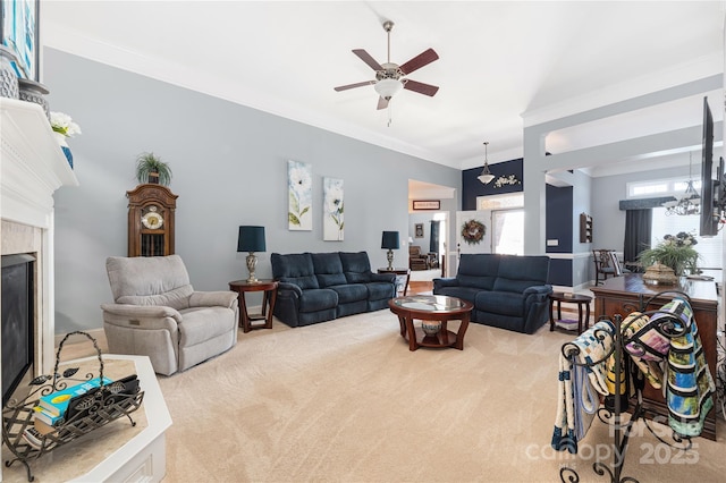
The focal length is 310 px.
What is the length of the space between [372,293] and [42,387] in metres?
3.85

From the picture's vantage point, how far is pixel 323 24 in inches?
123

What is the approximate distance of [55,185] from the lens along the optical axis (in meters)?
1.78

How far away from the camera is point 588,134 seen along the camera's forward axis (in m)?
5.89

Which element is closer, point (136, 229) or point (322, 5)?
point (322, 5)

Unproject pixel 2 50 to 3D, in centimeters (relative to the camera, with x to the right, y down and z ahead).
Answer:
(-120, -64, 104)

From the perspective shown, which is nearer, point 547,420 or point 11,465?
point 11,465

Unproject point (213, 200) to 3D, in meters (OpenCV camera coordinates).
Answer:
(-2.06, -0.57, 4.32)

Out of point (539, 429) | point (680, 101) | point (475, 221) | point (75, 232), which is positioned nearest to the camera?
point (539, 429)

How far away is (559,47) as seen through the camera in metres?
3.44

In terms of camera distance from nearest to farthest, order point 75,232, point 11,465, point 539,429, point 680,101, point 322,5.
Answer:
point 11,465, point 539,429, point 322,5, point 75,232, point 680,101

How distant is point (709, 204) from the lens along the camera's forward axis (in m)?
1.96

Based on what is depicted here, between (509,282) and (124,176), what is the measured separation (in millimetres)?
5108

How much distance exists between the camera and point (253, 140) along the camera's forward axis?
15.4 feet

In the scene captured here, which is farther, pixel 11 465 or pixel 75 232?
pixel 75 232

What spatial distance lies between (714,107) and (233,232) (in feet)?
22.8

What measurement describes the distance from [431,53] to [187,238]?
11.8 feet

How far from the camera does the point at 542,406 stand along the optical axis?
2.17 metres

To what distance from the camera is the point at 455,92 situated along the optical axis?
4516 mm

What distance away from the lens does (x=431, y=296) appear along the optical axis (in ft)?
13.0

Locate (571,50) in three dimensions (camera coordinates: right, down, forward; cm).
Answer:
(233, -214, 350)

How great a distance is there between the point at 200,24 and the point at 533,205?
5205 millimetres

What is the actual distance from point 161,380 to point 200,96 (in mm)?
3533
